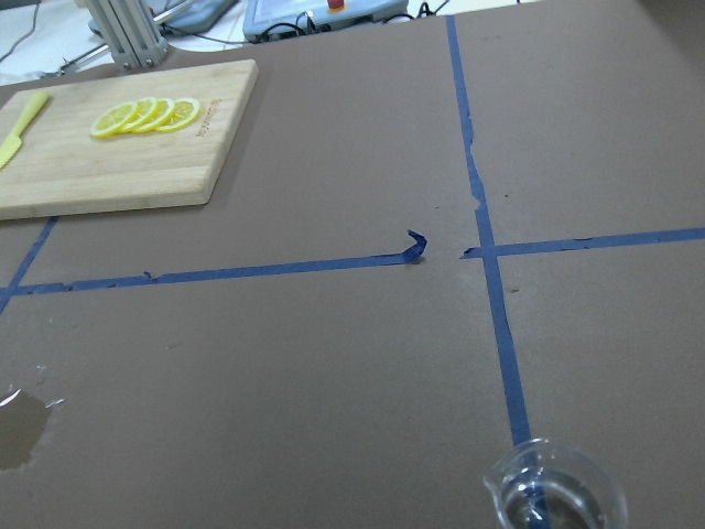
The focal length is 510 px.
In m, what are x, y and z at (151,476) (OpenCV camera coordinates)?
(-0.119, 0.126, 0.299)

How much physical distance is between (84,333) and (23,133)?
329 mm

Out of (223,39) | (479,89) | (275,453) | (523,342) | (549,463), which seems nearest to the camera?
(549,463)

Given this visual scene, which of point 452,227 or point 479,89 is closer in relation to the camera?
point 452,227

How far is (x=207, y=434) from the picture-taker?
31.1 centimetres

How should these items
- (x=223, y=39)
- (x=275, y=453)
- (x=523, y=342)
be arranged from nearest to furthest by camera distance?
(x=275, y=453)
(x=523, y=342)
(x=223, y=39)

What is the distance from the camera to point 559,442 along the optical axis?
0.273m

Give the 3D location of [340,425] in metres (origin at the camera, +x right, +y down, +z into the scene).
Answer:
(-0.008, 0.096, 0.300)

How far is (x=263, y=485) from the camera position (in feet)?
0.935

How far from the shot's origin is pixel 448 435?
28.6 cm

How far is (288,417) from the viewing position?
31.0cm

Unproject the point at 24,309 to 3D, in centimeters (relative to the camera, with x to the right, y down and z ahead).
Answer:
(-26.7, 3.8, 41.3)

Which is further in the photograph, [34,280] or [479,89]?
[479,89]

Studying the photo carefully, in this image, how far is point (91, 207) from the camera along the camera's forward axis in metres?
0.476

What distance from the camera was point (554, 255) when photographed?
358mm

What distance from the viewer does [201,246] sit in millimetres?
427

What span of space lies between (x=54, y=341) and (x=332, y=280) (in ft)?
0.706

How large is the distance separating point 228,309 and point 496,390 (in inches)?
7.73

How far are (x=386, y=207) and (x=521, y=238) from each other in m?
0.111

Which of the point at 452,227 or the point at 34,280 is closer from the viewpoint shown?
the point at 452,227

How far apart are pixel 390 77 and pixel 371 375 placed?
364 millimetres

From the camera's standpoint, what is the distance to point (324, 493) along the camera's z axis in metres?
0.276

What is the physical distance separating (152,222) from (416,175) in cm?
24.0
